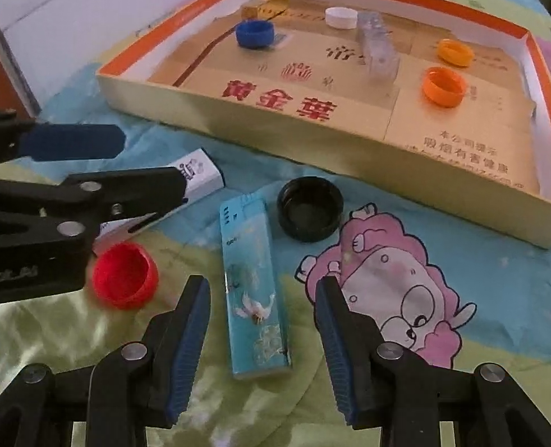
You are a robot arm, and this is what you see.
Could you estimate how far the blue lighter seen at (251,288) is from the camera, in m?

roughly 0.135 m

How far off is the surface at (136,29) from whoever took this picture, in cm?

roughly 31.0 cm

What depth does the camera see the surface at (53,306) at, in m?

roughly 0.142 m

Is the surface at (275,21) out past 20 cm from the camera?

yes

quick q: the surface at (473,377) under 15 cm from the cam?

yes

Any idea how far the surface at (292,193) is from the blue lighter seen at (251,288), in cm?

roughly 5.0 cm

